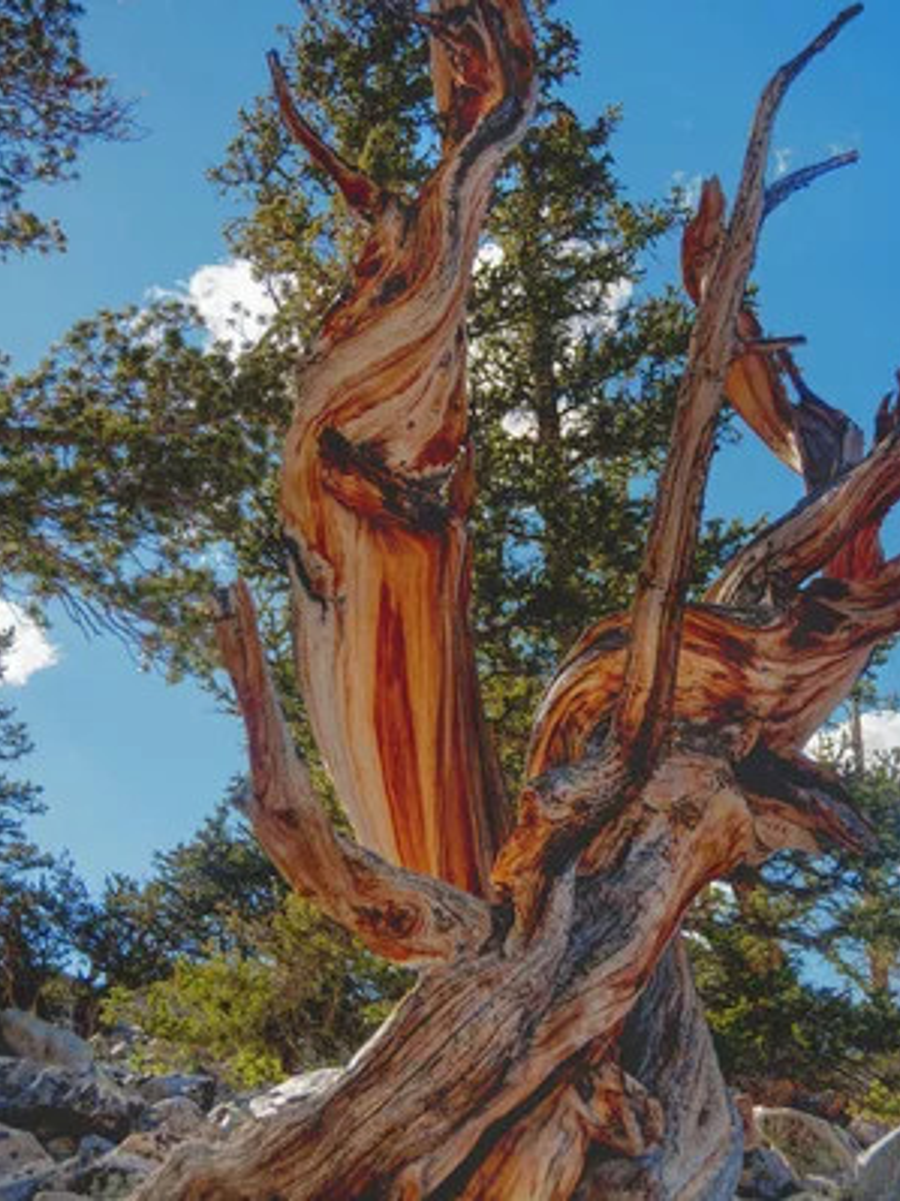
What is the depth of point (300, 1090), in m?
4.637
